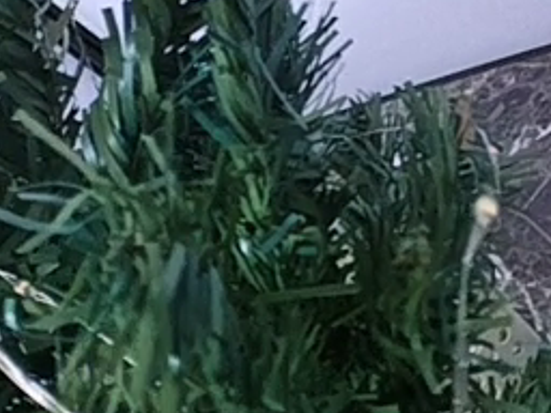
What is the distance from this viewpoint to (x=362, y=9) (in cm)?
67.2

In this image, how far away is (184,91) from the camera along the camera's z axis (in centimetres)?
13.3

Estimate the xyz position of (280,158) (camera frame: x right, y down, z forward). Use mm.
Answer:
(1, -9, 144)

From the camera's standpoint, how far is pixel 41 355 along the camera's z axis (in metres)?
0.123

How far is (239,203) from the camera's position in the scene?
138 mm

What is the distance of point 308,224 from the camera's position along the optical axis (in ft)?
0.493

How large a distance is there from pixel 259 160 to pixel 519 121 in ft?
1.455

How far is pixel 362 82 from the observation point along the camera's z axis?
2.519ft

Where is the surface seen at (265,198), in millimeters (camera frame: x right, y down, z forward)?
(-2, -1, 141)

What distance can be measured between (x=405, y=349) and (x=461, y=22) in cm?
54.9

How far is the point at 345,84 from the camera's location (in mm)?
786

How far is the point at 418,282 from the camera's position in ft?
0.471

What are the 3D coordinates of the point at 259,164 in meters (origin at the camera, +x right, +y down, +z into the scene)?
(-0.003, -0.008, 0.139)

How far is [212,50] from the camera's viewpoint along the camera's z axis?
133 mm
